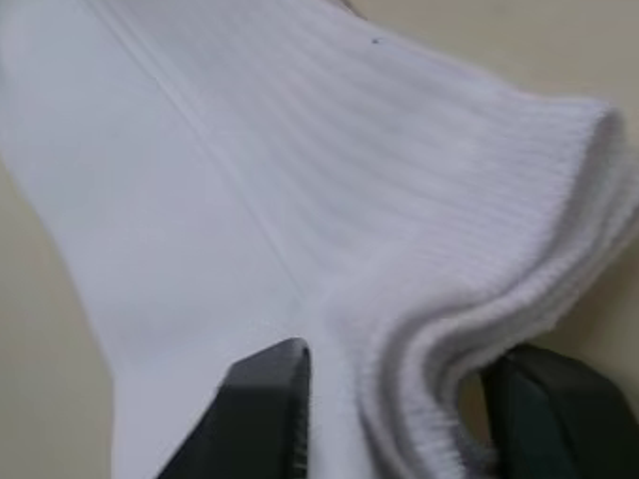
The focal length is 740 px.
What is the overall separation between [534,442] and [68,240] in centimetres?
13.0

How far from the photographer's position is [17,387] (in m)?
0.183

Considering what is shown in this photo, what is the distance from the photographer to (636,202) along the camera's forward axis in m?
0.094

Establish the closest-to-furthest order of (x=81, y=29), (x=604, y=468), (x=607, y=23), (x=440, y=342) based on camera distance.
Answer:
(x=604, y=468)
(x=440, y=342)
(x=607, y=23)
(x=81, y=29)

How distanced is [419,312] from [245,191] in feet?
0.199

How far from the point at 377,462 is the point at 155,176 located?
97 mm

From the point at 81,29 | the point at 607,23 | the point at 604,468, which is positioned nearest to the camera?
the point at 604,468

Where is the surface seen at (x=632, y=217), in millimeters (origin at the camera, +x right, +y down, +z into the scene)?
(40, -3, 94)

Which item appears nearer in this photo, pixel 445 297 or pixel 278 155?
pixel 445 297

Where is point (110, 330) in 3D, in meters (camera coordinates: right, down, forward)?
(-0.045, 0.020, 0.158)

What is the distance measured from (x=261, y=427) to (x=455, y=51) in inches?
3.38

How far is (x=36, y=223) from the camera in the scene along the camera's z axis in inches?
7.69

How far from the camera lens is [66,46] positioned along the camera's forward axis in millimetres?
193

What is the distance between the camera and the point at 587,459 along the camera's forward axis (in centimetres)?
6.5

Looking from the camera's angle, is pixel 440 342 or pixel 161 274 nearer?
pixel 440 342

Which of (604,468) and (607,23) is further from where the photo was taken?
(607,23)

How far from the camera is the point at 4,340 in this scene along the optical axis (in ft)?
0.630

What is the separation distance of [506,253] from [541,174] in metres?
0.012

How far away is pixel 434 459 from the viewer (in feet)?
0.271

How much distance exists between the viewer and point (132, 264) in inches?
6.15

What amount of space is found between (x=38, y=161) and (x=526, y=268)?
140mm

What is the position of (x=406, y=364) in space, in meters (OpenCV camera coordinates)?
(0.010, 0.015, 0.087)

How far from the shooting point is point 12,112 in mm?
202
